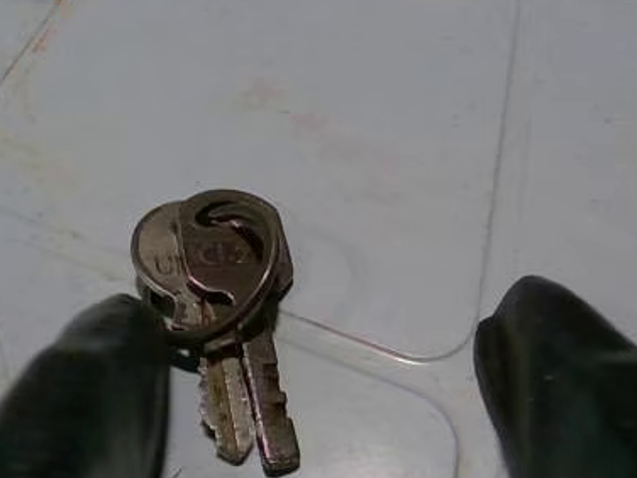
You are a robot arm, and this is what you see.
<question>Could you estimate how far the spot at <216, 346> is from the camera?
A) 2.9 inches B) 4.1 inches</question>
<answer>B)</answer>
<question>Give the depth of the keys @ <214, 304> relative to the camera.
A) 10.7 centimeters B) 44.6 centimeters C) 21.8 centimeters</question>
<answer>A)</answer>
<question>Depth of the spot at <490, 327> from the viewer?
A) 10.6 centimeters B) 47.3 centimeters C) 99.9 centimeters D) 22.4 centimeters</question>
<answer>A)</answer>
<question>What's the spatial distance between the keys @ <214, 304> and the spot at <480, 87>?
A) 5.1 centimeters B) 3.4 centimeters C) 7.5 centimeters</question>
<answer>C)</answer>
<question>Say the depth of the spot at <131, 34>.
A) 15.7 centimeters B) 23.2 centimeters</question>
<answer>A)</answer>
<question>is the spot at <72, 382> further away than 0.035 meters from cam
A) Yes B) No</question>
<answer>A)</answer>
